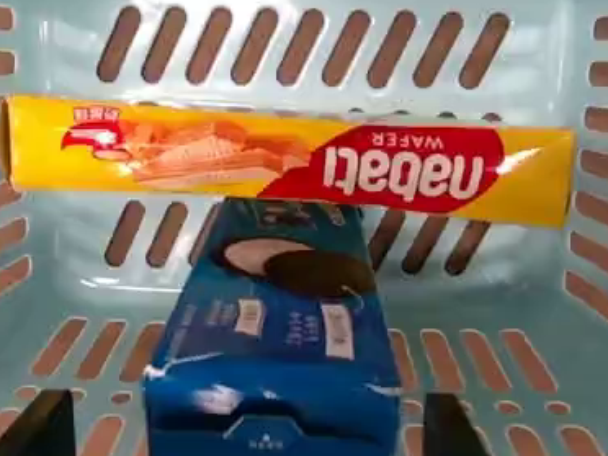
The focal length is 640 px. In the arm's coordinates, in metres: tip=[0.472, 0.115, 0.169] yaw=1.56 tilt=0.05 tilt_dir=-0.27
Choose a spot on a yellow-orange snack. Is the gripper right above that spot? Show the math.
Yellow-orange snack: at (487, 174)
Spot straight below the gripper: (251, 405)
Offset right in the image: about 0.074 m
Offset up in the image: about 0.047 m
Image right, in the arm's axes = (cos(yaw), sin(yaw)) = (cos(1.56), sin(1.56)) = (0.011, 1.000)
Image up, in the arm's axes = (-sin(yaw), cos(yaw)) = (-1.000, 0.011)
Move = offset right * image right + offset up * image up = 0.074 * (0.011, 1.000) + 0.047 * (-1.000, 0.011) = (-0.046, 0.075) m
New position = tip + move = (0.472, 0.115) + (-0.046, 0.075) = (0.426, 0.190) m
Distance to move = sqrt((-0.046)^2 + 0.075^2) = 0.088 m
Lined up (within 0.02 m)? 0.088 >= 0.02, so no
